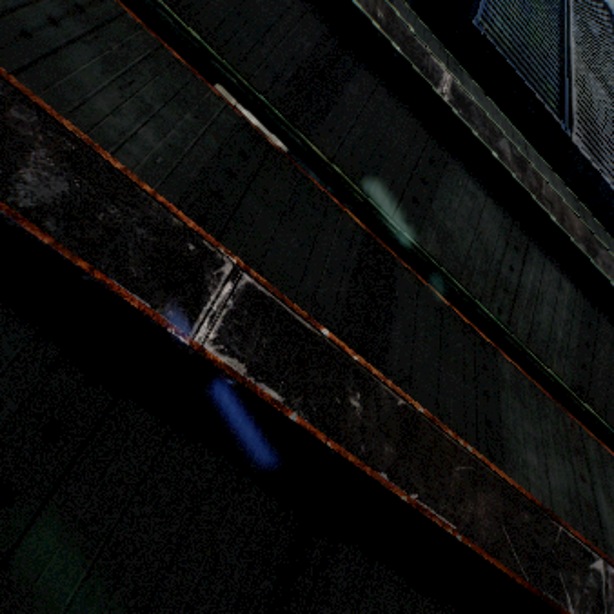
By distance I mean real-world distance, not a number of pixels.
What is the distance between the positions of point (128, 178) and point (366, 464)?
165cm

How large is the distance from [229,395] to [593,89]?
43.8 feet

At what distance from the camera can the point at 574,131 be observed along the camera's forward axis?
10.2 metres

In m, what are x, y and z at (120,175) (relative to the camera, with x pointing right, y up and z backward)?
(-0.79, 0.56, -2.50)

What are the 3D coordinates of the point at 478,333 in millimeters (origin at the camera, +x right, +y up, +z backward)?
(1326, -203, -4429)

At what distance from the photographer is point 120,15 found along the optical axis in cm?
339

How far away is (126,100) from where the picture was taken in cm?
302

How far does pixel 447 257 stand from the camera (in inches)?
180

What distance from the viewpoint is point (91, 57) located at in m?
3.01

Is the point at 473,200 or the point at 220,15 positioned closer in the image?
the point at 220,15

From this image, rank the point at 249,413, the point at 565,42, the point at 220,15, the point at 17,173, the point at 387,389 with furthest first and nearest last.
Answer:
the point at 565,42 → the point at 220,15 → the point at 387,389 → the point at 249,413 → the point at 17,173

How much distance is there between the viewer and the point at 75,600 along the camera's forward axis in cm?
201

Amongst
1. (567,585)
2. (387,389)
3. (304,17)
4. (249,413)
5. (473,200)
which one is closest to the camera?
(249,413)

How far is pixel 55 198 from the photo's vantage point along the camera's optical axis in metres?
2.26

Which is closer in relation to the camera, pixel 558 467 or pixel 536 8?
pixel 558 467

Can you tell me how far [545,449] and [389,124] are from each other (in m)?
2.77

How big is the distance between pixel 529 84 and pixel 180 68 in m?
7.89

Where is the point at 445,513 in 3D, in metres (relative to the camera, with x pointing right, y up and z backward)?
(0.70, -1.03, -2.88)

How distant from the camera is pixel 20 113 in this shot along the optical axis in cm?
232

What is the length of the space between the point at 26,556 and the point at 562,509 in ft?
10.9

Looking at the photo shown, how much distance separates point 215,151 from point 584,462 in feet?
11.9

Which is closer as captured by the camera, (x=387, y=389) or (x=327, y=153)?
(x=387, y=389)

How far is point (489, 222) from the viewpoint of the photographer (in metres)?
5.05
